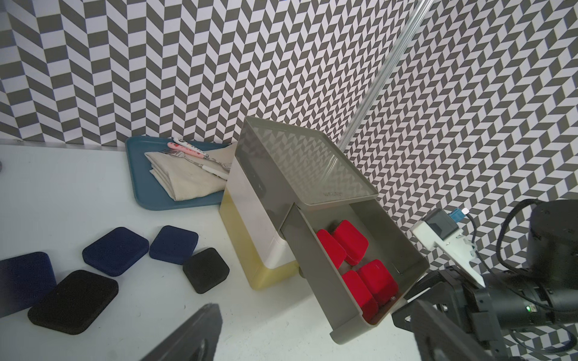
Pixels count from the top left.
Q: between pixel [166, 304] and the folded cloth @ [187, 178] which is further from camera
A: Of pixel [166, 304] and the folded cloth @ [187, 178], the one sitting further away is the folded cloth @ [187, 178].
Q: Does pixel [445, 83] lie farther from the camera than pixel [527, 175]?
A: Yes.
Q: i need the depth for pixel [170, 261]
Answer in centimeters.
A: From where the picture was taken, pixel [170, 261] is about 33.9cm away.
